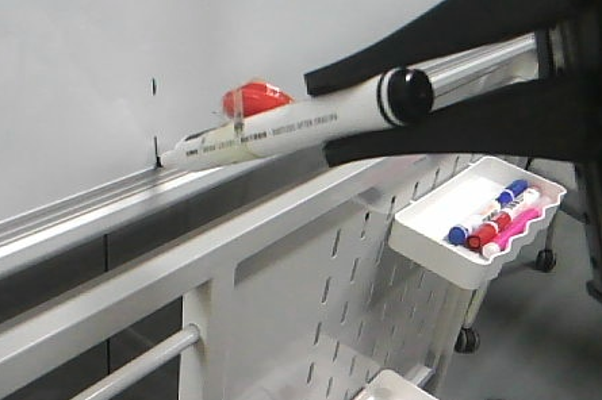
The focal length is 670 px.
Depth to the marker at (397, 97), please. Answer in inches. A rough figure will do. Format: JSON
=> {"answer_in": 7}
